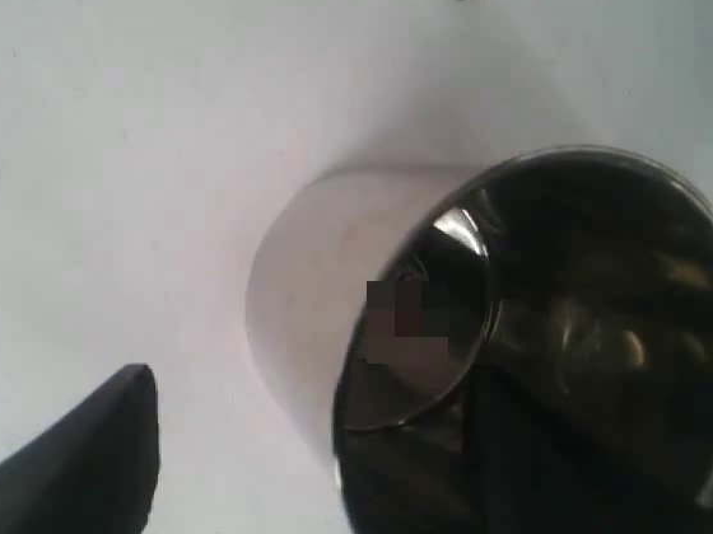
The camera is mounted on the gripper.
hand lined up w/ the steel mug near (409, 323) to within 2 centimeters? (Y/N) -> N.
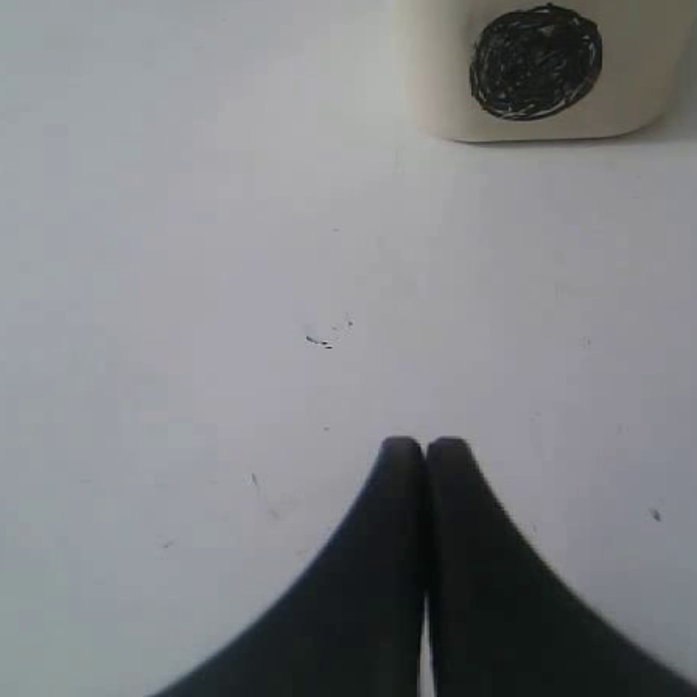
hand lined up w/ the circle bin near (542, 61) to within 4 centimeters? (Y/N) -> N.
